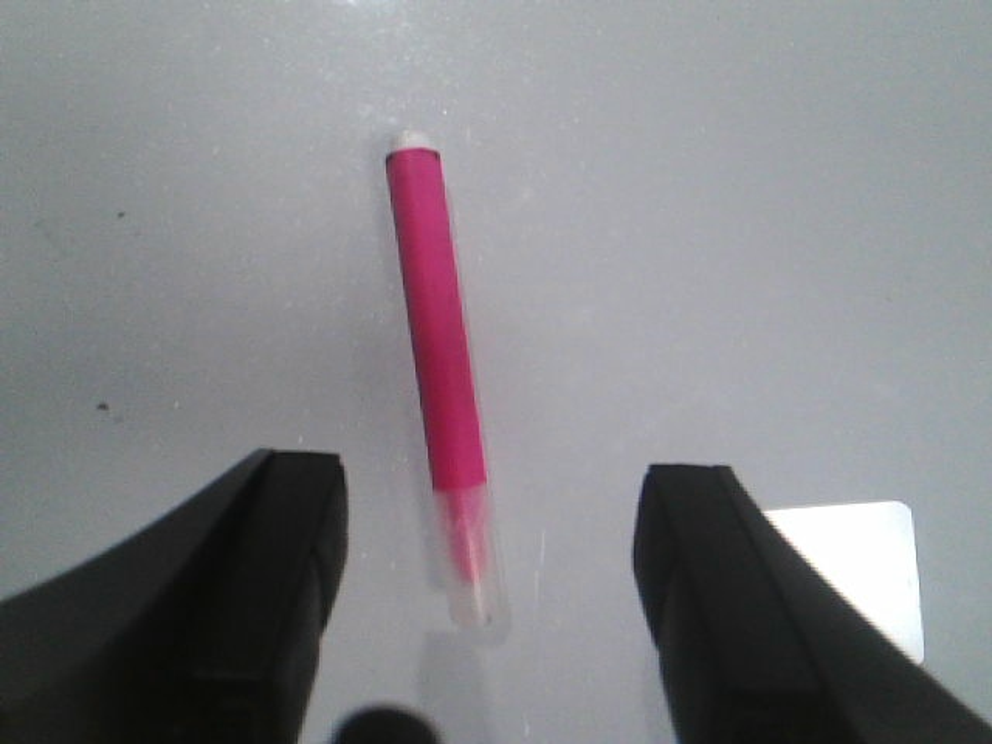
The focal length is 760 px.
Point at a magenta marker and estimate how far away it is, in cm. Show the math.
Pixel: (453, 430)
Opposite edges: (409, 131), (480, 624)
Size in pixels = √((480 - 409)² + (624 - 131)²) = 498 px
Actual size ≈ 14.4 cm
Distance = focal length · actual size / size in pixels = 760 · 14.4 / 498 = 22.0 cm
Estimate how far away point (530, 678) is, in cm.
21.8
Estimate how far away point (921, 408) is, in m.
0.222
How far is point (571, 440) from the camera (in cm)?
22.2
